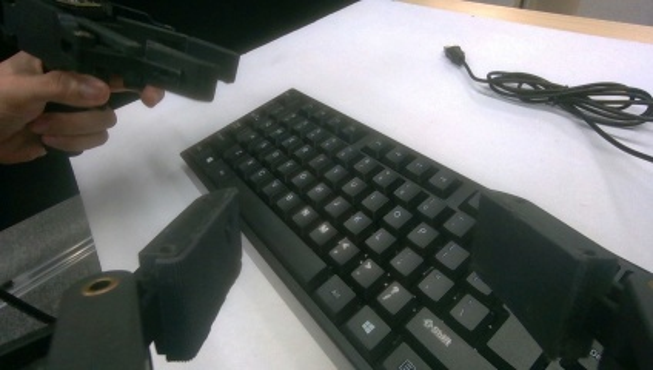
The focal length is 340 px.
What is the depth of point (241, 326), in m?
0.190
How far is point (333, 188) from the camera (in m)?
0.229
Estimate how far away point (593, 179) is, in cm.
22.0
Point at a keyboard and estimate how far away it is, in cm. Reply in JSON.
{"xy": [359, 211], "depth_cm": 20.6}
